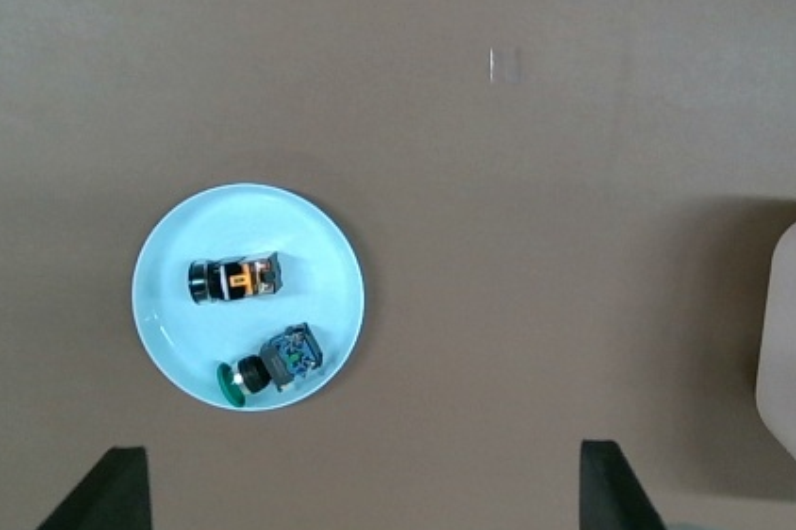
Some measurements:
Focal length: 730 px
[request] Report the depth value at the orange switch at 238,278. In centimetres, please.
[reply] I'd say 56.8 cm.
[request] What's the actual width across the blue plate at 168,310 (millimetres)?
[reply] That'd be about 189 mm.
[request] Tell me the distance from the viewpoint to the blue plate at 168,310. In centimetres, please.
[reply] Depth: 60.3 cm.
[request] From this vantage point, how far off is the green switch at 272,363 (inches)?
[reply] Close to 23.1 in.
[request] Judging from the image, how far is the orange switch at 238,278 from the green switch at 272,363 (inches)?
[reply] The distance is about 3.0 in.
